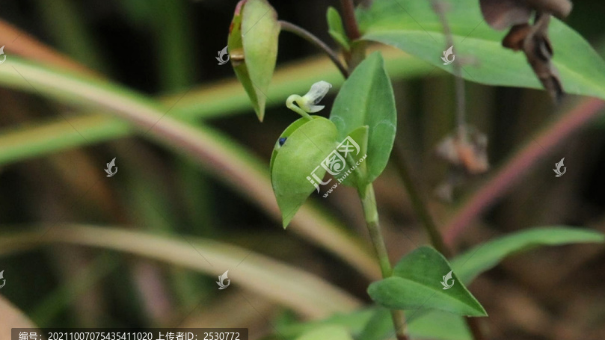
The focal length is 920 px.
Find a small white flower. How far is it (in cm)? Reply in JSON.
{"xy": [310, 98], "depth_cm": 16.1}
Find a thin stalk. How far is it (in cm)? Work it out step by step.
Location: (315, 43)
Opposite edges: (280, 20), (348, 70)
Apparent size = √((348 − 280)² + (70 − 20)²) = 84 px
True size ≈ 1.6 cm
Distance from the camera = focal length × true size ÷ apparent size = 920 × 1.6 ÷ 84 = 17.5 cm
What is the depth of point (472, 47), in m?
0.20
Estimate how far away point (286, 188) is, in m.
0.16
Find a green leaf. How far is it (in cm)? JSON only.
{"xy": [482, 42], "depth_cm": 20.1}
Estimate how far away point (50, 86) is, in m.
0.25
